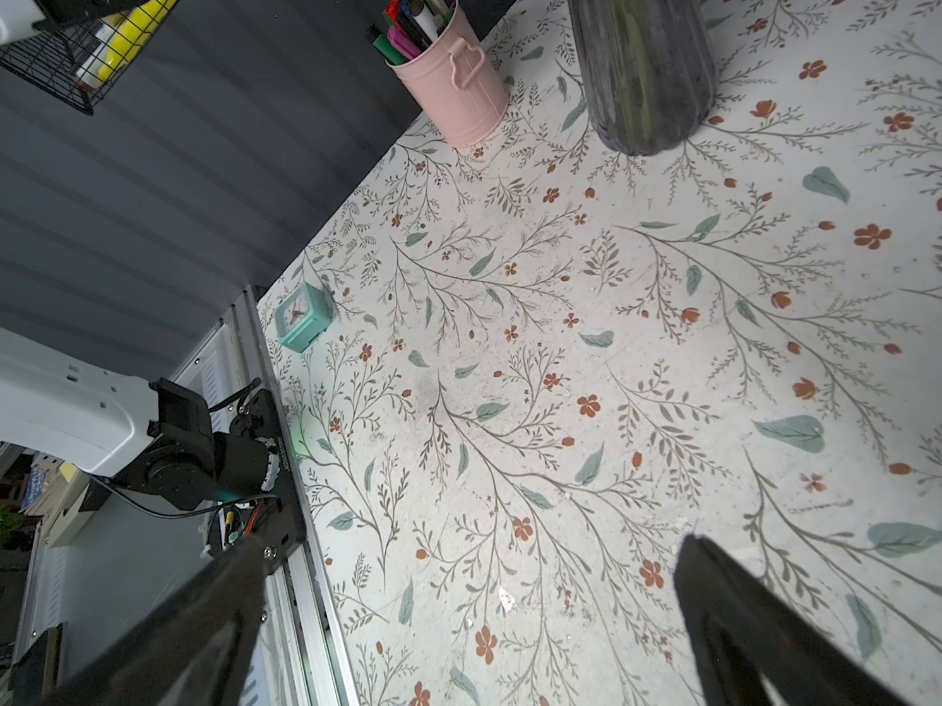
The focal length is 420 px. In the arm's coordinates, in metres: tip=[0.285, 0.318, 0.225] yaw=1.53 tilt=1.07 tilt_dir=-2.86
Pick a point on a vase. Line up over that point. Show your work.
Vase: pixel (632, 2)
Going straight down, the gripper lands at: (655, 574)
Error right in the image ≈ 0.066 m (measured in the arm's xy plane; from this camera angle, the point appears left of the landing spot)
Error up in the image ≈ 0.306 m
Image right, in the arm's axes = (cos(yaw), sin(yaw)) = (cos(1.53), sin(1.53)) = (0.041, 0.999)
Image up, in the arm's axes = (-sin(yaw), cos(yaw)) = (-0.999, 0.041)
Move = error right * image right + error up * image up = 0.066 * (0.041, 0.999) + 0.306 * (-0.999, 0.041) = (-0.303, 0.078) m
New position = tip + move = (0.285, 0.318) + (-0.303, 0.078) = (-0.018, 0.396) m
Distance to move = sqrt((-0.303)^2 + 0.078^2) = 0.313 m
Lined up already (within 0.02 m)? 0.313 >= 0.02, so no
